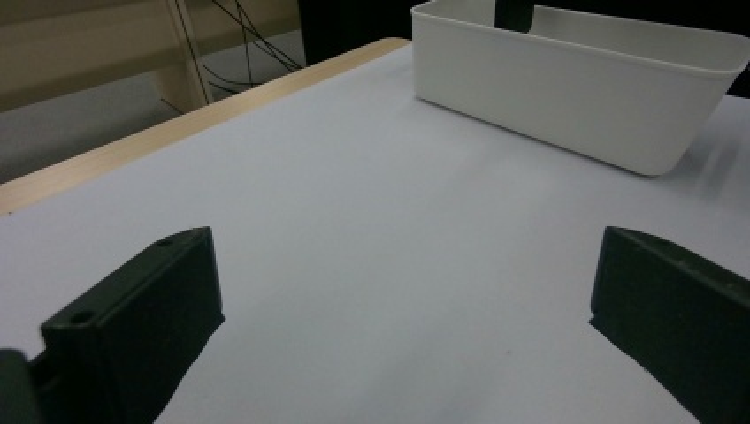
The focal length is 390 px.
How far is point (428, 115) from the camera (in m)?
0.422
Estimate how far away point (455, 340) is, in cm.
21.6
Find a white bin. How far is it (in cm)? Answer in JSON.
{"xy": [573, 83], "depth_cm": 32.0}
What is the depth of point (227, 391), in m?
0.194
